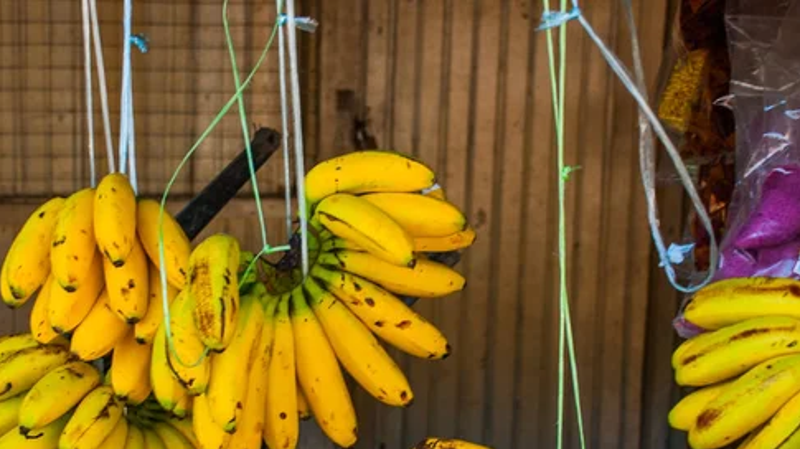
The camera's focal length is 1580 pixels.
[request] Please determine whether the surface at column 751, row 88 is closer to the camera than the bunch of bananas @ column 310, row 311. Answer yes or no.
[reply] No
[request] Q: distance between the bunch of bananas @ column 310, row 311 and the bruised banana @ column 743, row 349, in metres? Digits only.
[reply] 0.38
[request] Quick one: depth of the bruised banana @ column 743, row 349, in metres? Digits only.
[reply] 1.19
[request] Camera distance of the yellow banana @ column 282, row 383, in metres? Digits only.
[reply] 1.34
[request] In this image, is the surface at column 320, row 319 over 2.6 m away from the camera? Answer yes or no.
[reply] No
